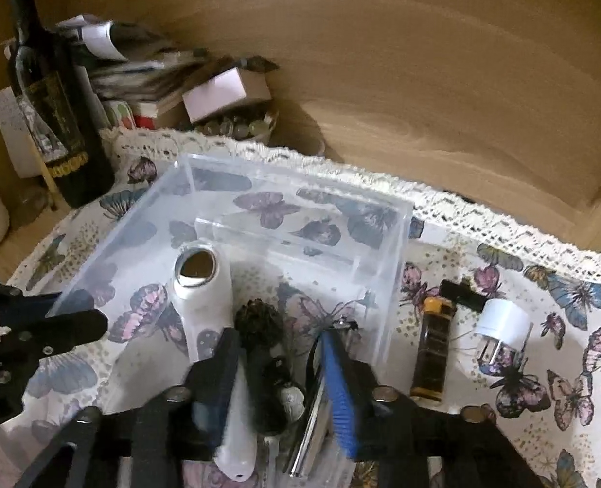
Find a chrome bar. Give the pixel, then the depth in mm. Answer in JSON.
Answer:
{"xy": [310, 429], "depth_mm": 140}

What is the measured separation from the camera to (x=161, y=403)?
0.217 ft

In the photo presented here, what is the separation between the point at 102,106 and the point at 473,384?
423 mm

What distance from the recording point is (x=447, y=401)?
0.162m

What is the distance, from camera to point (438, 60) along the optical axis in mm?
238

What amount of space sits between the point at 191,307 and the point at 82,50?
0.954 feet

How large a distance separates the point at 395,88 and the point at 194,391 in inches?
12.53

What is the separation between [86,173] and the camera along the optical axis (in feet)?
0.869

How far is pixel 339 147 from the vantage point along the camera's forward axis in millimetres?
347

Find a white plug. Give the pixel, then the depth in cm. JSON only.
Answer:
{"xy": [503, 327], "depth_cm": 16.5}

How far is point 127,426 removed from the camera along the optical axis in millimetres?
60

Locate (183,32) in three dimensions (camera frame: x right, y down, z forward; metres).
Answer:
(-0.137, -0.267, 0.286)

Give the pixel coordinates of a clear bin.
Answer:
[388, 254]

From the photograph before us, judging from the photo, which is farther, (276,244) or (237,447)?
(276,244)

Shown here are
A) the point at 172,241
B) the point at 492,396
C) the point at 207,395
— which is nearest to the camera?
the point at 207,395

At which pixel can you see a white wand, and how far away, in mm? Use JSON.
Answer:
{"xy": [208, 313], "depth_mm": 165}

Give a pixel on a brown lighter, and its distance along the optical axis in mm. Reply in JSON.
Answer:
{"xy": [431, 347], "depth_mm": 180}

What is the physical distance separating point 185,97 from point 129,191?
115mm

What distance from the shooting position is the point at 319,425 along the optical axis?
14.3 cm

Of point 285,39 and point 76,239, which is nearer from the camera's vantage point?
point 76,239

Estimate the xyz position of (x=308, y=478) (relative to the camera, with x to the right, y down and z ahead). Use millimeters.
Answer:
(7, 127, 129)

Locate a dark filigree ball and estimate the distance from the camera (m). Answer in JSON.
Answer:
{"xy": [259, 320], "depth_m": 0.173}

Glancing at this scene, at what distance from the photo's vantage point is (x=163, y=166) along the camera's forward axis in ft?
0.946
